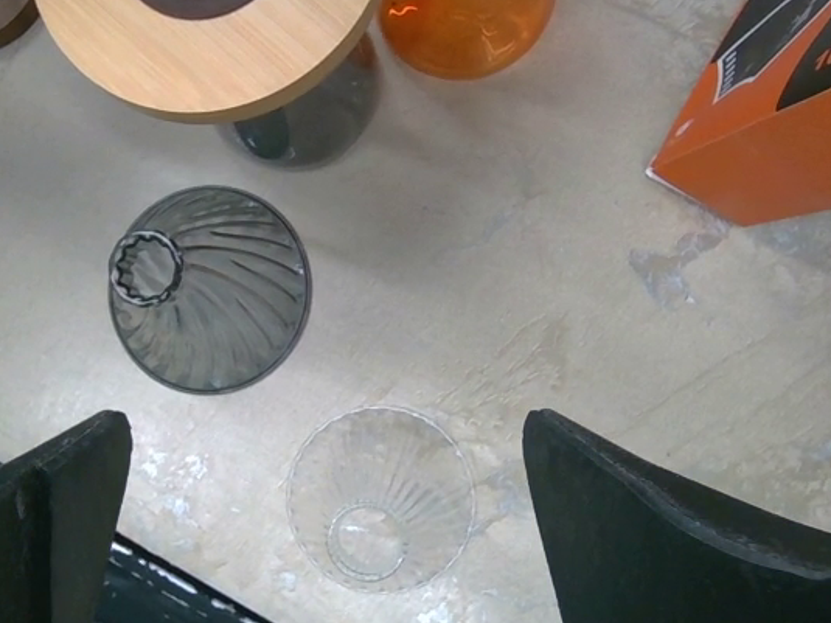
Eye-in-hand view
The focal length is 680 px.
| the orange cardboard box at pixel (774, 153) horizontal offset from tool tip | Right 16.5 cm |
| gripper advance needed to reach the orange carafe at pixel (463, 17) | 21.3 cm |
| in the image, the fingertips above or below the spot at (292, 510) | Above |
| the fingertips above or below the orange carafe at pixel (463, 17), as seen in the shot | Below |
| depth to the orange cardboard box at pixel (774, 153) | 24.7 cm |
